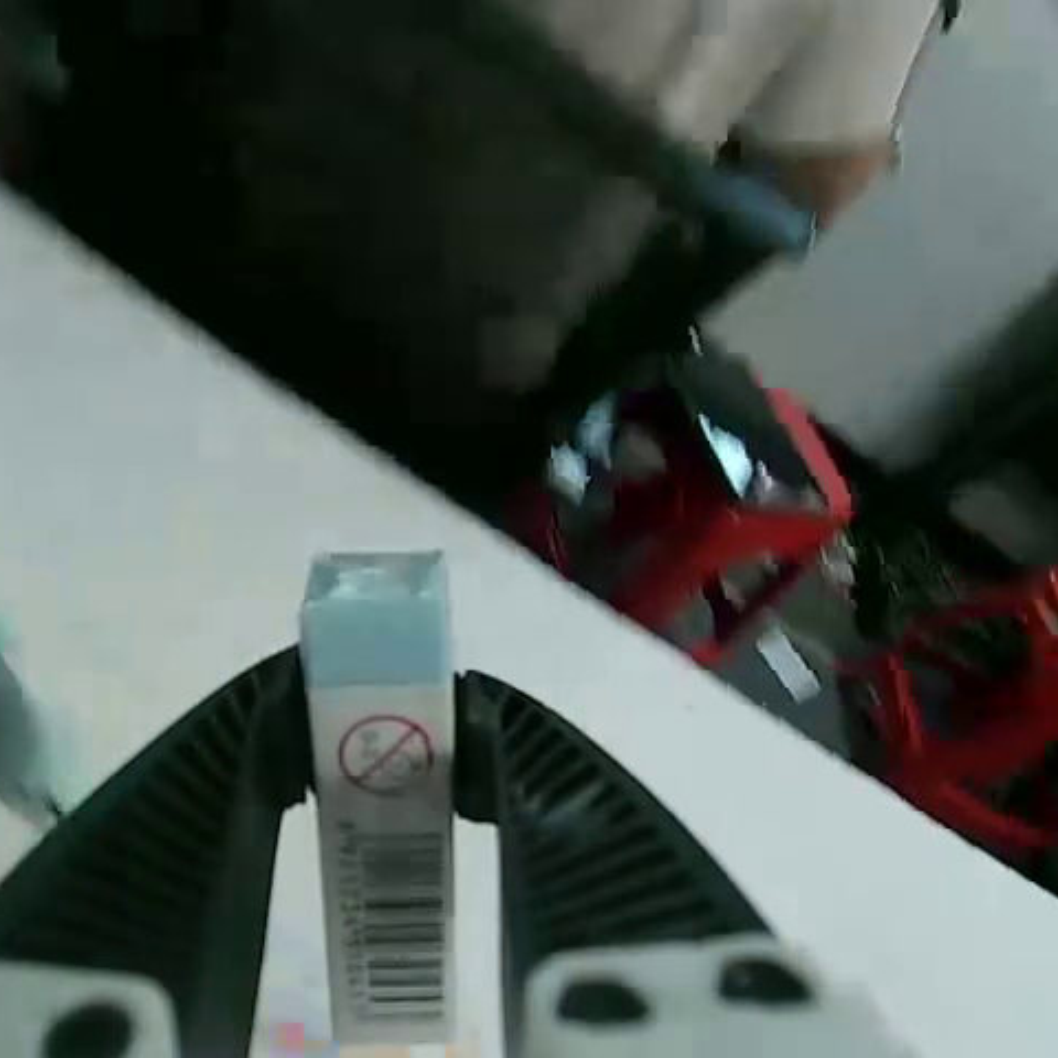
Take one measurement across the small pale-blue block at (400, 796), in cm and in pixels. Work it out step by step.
Real span ≈ 1.8 cm
Edges: (316, 802), (452, 793)
Span in pixels = sqrt((452 - 316)^2 + (802 - 793)^2) = 136 px
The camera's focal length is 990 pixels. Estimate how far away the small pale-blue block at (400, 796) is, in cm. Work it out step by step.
Distance from the camera = focal length * real span / span in pixels = 990 * 1.8 / 136 = 13.1 cm
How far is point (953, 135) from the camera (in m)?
1.806
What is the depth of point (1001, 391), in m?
2.084
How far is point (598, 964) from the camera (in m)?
0.079
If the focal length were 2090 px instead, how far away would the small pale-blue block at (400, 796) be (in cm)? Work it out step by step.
Distance from the camera = focal length * real span / span in pixels = 2090 * 1.8 / 136 = 27.7 cm
